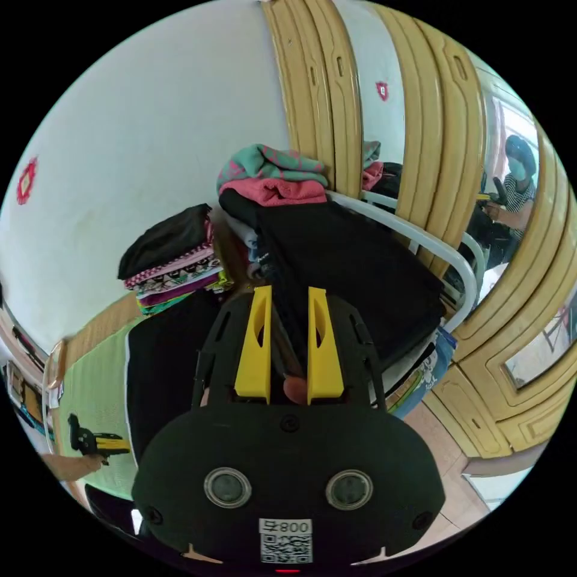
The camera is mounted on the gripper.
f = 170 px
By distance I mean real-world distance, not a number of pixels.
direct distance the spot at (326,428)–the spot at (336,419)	0.2 inches
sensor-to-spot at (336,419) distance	1.8 inches
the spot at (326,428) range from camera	1.7 inches
